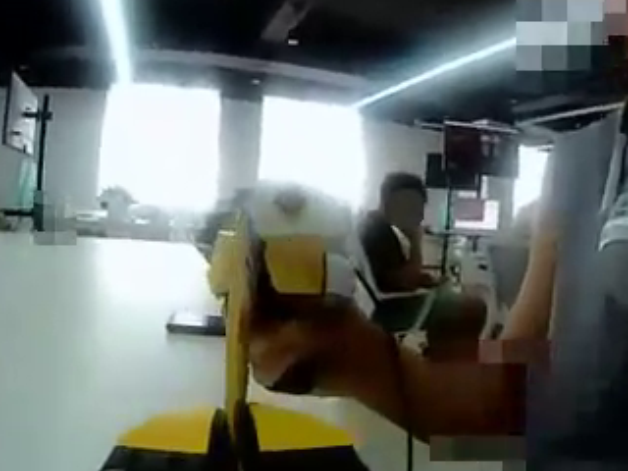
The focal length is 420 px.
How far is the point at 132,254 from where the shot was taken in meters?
1.316

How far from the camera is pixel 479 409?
1.047 feet

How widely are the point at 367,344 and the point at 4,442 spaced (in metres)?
0.293

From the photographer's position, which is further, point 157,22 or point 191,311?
point 157,22

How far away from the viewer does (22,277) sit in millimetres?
751

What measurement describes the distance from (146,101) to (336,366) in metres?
4.980

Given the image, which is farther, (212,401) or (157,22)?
(157,22)

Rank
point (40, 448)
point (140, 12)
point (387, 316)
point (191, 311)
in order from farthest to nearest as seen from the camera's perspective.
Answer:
point (140, 12) → point (387, 316) → point (191, 311) → point (40, 448)

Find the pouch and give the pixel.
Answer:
(234,328)

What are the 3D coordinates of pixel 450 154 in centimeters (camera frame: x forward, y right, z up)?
(269.5, 94.2, 53.7)

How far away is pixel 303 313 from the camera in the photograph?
27.5 cm

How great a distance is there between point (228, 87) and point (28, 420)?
197.92 inches

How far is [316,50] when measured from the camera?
14.328 ft

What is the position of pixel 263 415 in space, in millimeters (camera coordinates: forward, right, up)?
(107, -12, -50)

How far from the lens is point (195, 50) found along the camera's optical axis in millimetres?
4133

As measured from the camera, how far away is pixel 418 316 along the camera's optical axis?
6.698 feet

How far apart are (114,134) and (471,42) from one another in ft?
13.657

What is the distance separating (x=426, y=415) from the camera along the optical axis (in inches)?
12.74
